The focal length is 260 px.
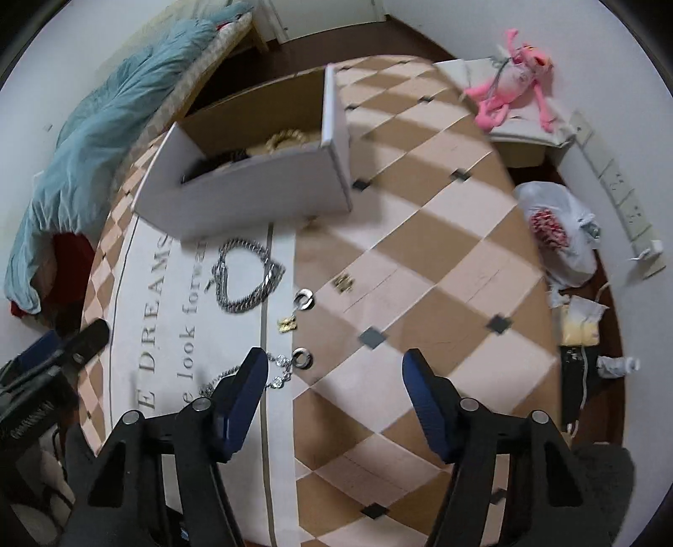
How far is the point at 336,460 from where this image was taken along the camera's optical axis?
13.9 cm

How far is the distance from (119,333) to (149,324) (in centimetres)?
6.7

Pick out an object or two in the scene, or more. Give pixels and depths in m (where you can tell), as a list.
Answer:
- white cardboard box (253, 194): 0.167 m
- crystal chain (282, 370)
- checked rug (442, 236): 0.168 m
- heavy silver chain (248, 278)
- pink plush toy (517, 80)
- white plastic bag (555, 232)

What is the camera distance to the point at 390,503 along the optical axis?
121 mm

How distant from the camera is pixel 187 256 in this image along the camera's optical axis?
22.2cm

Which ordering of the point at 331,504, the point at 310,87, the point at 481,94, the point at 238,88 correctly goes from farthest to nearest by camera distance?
the point at 238,88 → the point at 481,94 → the point at 310,87 → the point at 331,504

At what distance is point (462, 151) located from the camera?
0.186m

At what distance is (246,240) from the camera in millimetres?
208

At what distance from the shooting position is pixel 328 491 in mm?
132

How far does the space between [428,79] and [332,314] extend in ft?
1.001

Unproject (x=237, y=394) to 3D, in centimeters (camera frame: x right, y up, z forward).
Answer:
(-3.5, -3.9, 8.3)

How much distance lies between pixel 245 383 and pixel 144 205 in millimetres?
173

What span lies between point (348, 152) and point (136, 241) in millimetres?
279

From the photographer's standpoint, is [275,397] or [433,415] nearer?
[433,415]

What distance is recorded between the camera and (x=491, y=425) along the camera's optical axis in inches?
2.42

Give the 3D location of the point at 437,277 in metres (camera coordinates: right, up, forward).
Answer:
(0.067, 0.006, 0.161)

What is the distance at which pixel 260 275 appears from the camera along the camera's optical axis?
193mm

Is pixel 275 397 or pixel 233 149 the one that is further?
pixel 233 149
